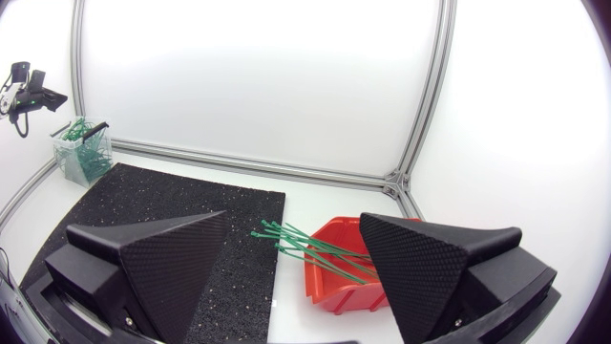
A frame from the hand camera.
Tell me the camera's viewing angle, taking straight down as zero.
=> 58 deg
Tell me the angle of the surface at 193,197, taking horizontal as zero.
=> 0 deg
